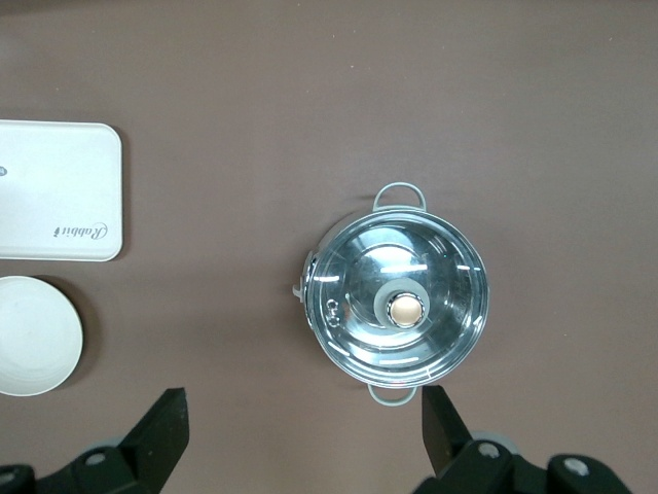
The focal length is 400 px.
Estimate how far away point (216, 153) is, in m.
0.64
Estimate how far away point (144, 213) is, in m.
0.65
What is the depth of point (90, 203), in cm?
64.0
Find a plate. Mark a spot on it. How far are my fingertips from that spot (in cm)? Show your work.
Where the fingertips would meet: pixel (305, 393), depth ≈ 16.4 cm
Plate: pixel (39, 321), depth ≈ 65.6 cm
Ahead = object depth - fingertip depth = 65.6 - 16.4 = 49.2 cm
Right of the fingertips ≈ -47.5 cm
Down from the fingertips ≈ 6.2 cm
Total distance = √(ahead² + right² + down²) = √(49.2² + (-47.5)² + 6.2²) = 68.7 cm
